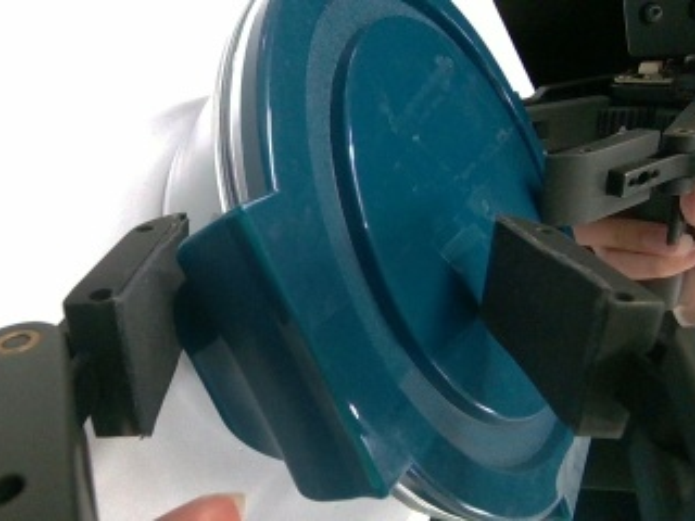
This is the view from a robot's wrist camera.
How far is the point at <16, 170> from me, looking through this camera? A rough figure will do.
The z-distance from the camera to the point at <16, 170> is 11 centimeters.
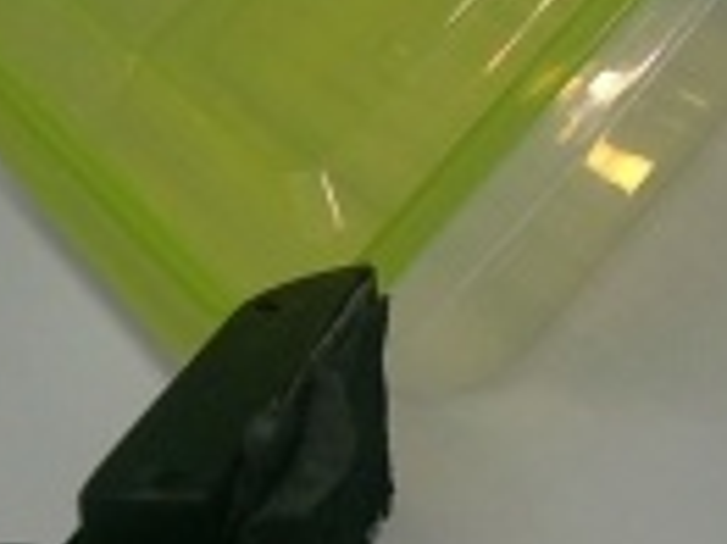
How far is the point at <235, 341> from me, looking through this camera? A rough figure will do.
The z-distance from the camera to the point at <235, 341> is 9 centimeters.
